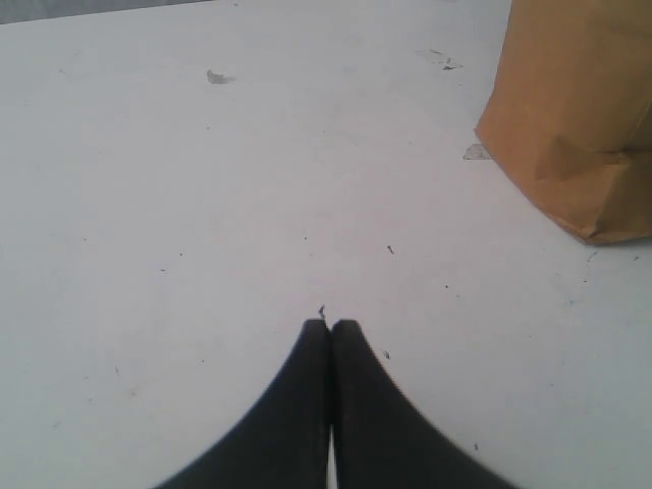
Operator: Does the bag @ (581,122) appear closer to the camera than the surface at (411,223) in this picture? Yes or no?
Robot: yes
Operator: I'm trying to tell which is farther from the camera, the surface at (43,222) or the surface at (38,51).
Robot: surface at (38,51)
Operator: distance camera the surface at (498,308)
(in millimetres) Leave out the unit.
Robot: 288
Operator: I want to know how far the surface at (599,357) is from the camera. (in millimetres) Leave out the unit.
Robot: 264
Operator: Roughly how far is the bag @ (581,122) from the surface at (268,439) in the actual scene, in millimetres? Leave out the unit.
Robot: 272
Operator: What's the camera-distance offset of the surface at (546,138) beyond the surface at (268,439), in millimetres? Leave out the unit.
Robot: 237
